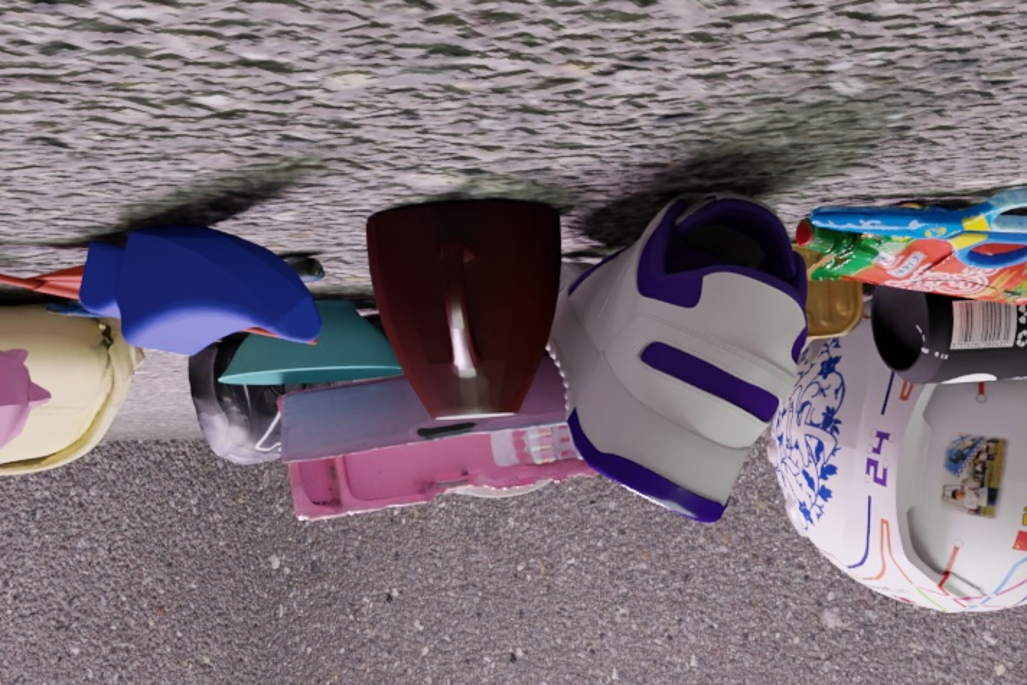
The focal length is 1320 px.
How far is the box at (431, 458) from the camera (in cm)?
89.0
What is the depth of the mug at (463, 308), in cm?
57.6
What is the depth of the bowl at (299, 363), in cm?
85.6
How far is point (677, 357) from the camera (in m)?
0.55
